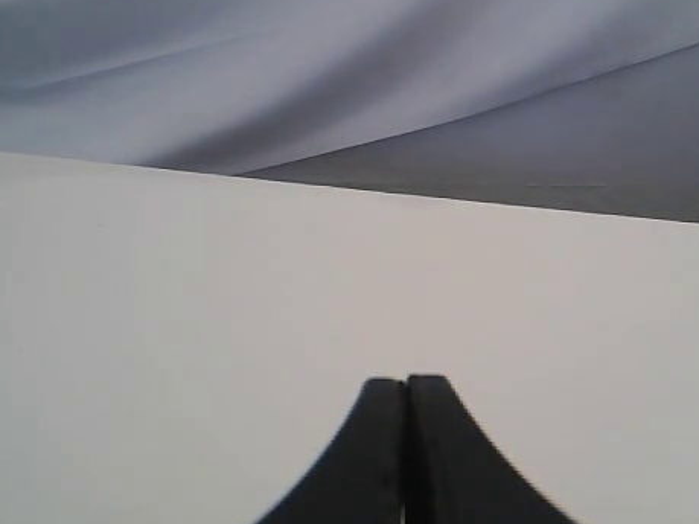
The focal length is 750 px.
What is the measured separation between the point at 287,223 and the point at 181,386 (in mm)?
220

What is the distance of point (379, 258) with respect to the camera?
22.86 inches

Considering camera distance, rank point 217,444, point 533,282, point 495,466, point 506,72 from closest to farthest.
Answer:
point 495,466
point 217,444
point 533,282
point 506,72

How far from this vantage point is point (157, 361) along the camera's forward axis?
0.459 meters

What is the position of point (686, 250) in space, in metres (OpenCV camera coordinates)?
(0.279, -0.009, 0.608)

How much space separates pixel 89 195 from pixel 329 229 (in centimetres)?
21.1

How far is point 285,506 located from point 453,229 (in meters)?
0.560

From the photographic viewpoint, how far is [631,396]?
438 millimetres

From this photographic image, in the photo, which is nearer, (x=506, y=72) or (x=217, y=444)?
(x=217, y=444)

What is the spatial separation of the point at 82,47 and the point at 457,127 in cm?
46.5

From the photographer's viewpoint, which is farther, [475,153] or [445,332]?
[475,153]

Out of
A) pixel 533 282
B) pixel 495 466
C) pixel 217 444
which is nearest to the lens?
pixel 495 466

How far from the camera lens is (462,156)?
3.255 feet

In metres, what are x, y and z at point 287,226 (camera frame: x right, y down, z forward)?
(-0.051, -0.030, 0.623)

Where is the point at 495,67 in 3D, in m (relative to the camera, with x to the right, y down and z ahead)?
(0.175, -0.233, 0.891)

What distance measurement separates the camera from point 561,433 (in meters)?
0.409

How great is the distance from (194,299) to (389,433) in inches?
17.36

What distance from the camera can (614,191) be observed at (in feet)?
3.252

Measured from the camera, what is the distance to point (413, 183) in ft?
3.357

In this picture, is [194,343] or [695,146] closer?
[194,343]

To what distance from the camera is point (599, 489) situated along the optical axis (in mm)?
372

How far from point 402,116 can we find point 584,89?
23.0 centimetres

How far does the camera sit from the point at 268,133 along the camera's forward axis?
37.72 inches
